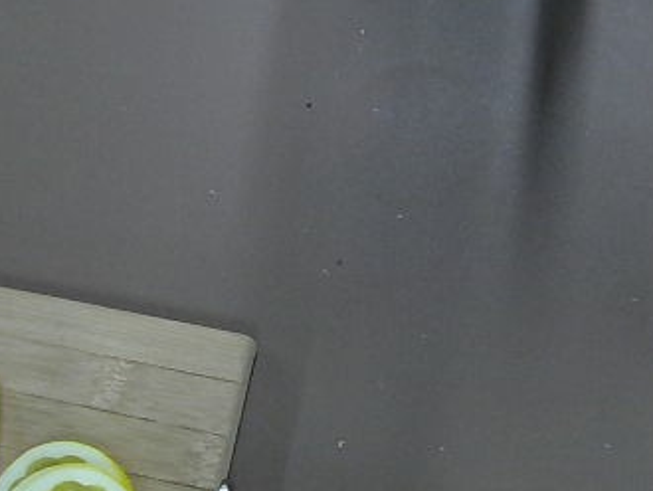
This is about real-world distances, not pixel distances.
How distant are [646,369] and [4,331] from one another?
10.77 inches

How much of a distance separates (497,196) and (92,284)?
0.185 meters

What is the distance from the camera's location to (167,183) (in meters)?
0.425

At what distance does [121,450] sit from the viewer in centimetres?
38.0

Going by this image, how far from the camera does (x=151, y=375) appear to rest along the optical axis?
387mm

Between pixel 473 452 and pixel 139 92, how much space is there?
0.225 m

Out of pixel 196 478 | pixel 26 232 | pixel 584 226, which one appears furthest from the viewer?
pixel 26 232

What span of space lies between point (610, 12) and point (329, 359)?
0.208m

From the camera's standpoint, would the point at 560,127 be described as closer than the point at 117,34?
Yes

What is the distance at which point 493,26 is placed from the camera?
0.428 meters

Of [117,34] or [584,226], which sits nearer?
[584,226]

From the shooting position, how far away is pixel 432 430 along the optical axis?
0.385 metres

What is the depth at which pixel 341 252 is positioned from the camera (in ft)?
1.341

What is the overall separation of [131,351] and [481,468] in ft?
0.510

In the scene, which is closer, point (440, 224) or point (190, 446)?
point (190, 446)

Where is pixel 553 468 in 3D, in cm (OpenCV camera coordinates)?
(9.5, 9.4, 37.6)

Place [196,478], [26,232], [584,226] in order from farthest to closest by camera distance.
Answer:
1. [26,232]
2. [584,226]
3. [196,478]

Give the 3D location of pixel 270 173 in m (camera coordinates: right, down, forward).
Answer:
(-0.025, -0.033, 0.421)

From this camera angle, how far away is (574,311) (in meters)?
0.391

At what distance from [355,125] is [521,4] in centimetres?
9.8

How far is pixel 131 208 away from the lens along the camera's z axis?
0.424 m

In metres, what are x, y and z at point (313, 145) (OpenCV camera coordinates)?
(-0.006, -0.046, 0.423)

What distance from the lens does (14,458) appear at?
0.382m
